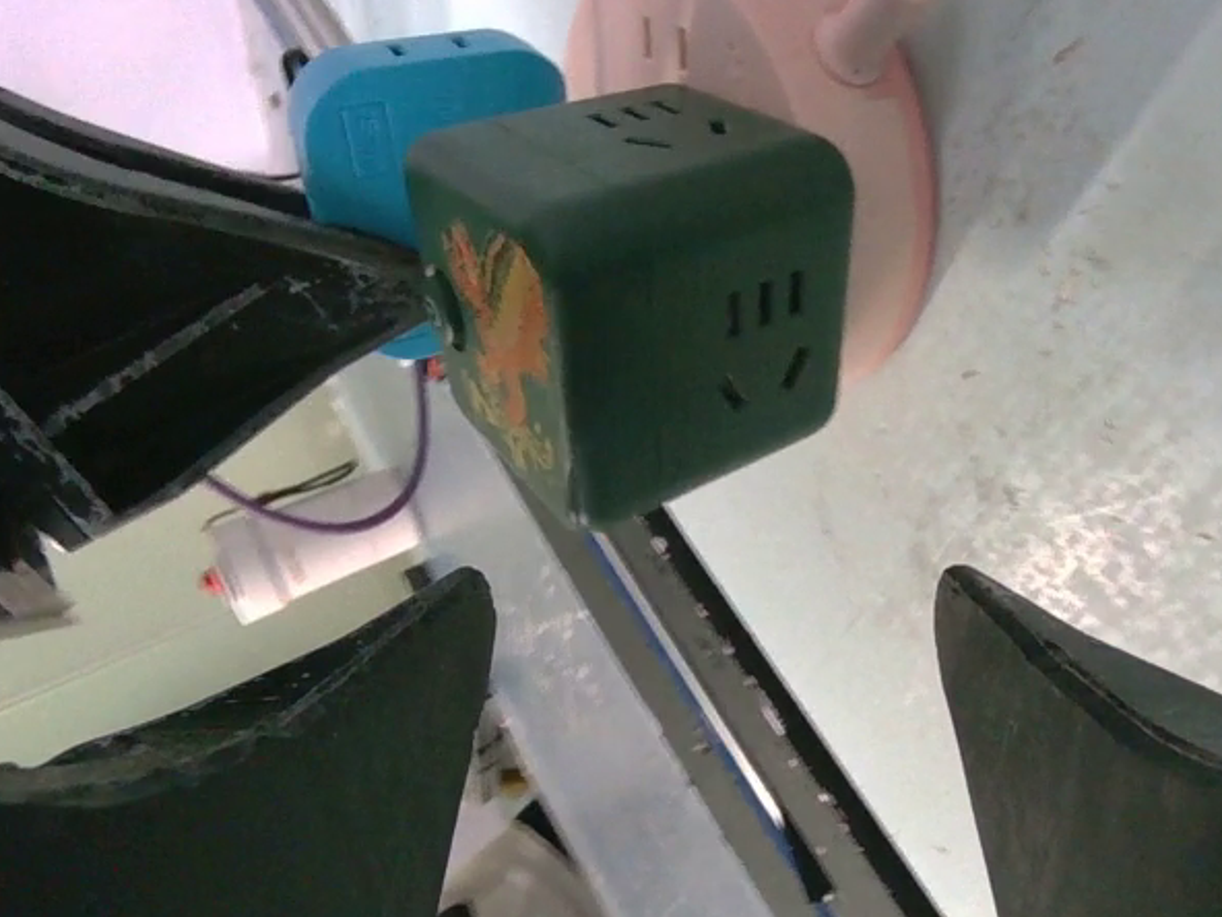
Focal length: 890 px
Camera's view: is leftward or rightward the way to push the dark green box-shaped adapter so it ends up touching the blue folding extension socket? leftward
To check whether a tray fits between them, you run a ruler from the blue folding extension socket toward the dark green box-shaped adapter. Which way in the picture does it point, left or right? right
